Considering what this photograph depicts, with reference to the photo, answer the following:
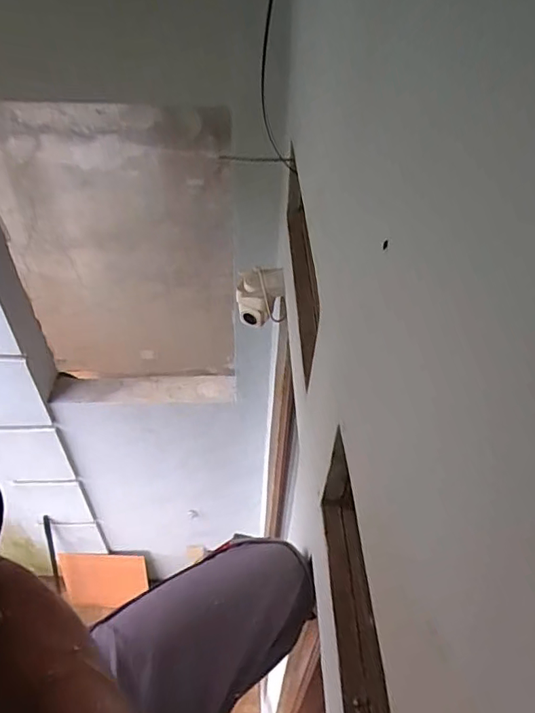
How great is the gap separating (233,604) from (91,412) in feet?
3.747

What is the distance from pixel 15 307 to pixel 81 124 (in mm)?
1077

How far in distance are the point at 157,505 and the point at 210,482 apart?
27.0 centimetres

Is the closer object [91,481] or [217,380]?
[217,380]

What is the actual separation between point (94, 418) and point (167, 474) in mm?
427

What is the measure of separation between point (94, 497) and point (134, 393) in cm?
58.8

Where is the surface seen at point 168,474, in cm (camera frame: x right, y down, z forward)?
(-37.8, 45.1, 191.7)

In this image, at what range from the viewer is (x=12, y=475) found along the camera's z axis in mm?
1812

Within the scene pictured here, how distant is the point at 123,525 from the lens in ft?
6.925

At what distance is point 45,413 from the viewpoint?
1.599 metres

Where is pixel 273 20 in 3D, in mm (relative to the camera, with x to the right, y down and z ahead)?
(10, -578, 862)

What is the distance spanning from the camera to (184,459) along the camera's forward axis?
1856 mm

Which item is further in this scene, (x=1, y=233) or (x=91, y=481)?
(x=91, y=481)

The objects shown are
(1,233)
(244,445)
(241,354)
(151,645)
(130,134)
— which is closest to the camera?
(151,645)

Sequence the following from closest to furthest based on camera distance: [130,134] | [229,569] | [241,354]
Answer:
[229,569]
[241,354]
[130,134]

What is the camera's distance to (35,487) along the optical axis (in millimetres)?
1880

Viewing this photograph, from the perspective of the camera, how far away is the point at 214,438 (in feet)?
5.828

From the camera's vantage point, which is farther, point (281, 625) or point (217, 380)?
point (217, 380)

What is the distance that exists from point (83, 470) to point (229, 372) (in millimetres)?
678

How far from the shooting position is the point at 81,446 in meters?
1.738

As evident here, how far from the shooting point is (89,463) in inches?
71.62

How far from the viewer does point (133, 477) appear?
1915 mm

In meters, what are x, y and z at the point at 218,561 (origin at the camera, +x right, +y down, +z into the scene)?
(-0.062, 0.259, 0.634)
